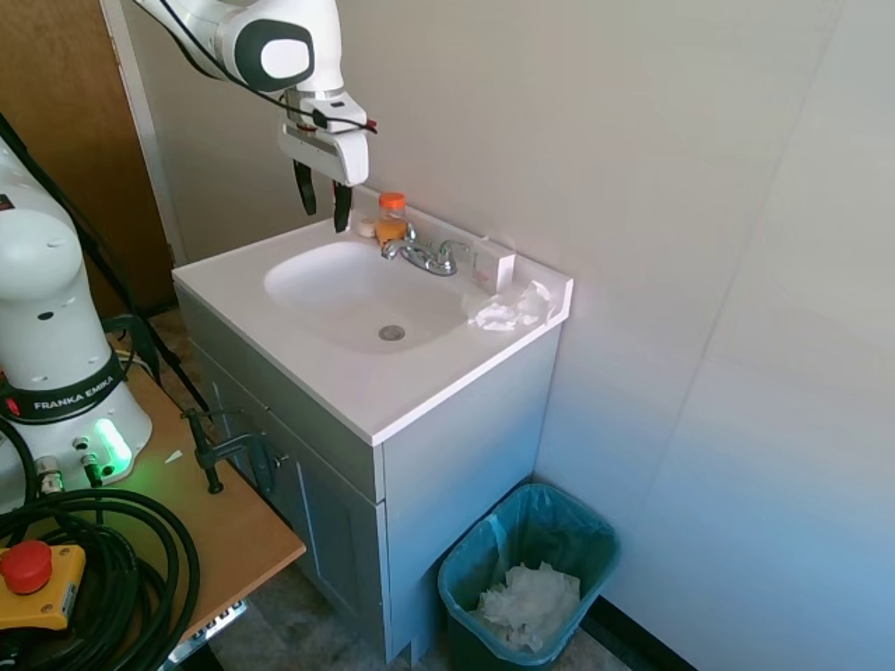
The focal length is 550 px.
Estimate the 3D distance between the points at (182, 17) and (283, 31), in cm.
14.2
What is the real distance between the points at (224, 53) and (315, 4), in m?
0.136
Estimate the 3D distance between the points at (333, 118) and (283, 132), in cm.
16.7
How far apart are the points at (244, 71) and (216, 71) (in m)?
0.077
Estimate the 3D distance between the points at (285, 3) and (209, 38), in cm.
10.9
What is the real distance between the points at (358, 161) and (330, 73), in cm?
12.4
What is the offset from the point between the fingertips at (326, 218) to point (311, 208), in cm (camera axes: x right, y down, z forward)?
-3.1, -2.1, 1.7
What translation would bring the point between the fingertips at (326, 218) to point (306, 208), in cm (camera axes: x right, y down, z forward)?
-3.6, -1.9, 1.1
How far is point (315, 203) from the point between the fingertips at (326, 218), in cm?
4.3
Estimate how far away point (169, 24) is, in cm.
70.5
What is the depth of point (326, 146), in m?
0.824
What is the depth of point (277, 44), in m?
0.685
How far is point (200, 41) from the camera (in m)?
0.716
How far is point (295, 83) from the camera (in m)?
0.736
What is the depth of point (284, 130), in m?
0.886
